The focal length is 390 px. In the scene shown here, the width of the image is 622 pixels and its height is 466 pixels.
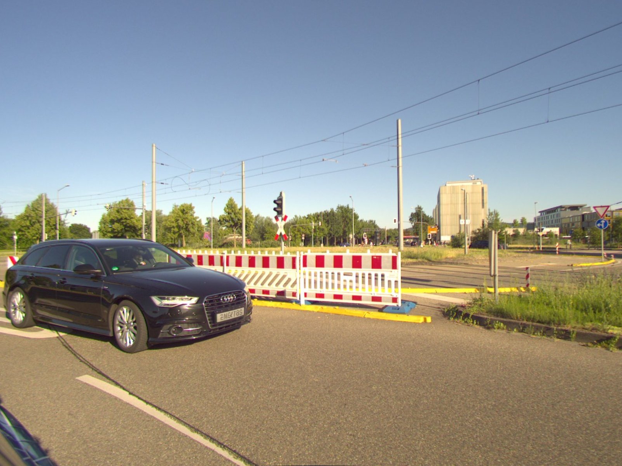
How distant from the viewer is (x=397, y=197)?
24534mm

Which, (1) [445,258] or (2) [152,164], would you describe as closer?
(1) [445,258]

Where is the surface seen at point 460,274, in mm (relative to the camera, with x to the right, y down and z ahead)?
(5039, 1355, 12982)

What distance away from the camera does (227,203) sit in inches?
3122

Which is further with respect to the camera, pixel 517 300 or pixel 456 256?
pixel 456 256

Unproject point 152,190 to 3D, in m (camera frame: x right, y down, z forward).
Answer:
(-12.53, -3.28, 30.97)

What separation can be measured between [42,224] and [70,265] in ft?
204

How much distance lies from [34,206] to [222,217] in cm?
3130

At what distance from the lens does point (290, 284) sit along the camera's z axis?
10614 millimetres

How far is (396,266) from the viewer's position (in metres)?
7.33

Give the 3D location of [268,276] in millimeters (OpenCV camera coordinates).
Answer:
(-1411, 1422, 13015)

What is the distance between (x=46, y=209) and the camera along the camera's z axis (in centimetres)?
6630

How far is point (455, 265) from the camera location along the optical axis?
17214 mm

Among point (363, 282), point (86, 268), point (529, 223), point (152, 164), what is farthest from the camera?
point (529, 223)

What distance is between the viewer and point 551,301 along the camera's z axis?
592 centimetres

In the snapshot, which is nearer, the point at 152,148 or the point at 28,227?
the point at 152,148

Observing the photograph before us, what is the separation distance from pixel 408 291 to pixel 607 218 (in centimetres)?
1993

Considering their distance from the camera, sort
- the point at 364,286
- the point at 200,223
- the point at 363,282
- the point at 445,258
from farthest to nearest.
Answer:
the point at 200,223 → the point at 445,258 → the point at 363,282 → the point at 364,286

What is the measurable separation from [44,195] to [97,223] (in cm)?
949

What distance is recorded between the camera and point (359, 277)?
12.2 meters

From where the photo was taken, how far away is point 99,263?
7137 mm

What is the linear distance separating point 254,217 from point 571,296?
75.5m

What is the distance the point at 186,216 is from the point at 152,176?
4369cm
